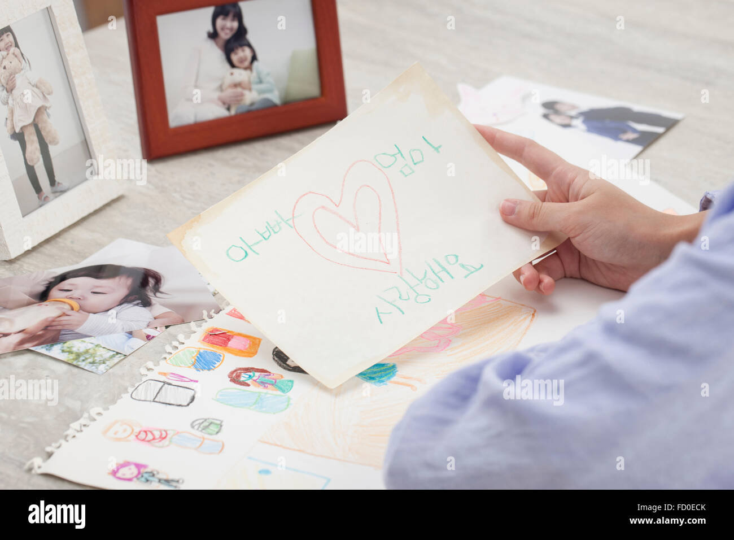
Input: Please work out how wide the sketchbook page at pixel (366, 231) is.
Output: 13.5 centimetres
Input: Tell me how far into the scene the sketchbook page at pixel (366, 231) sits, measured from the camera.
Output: 66.4 centimetres
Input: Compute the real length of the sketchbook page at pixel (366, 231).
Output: 19.0 centimetres
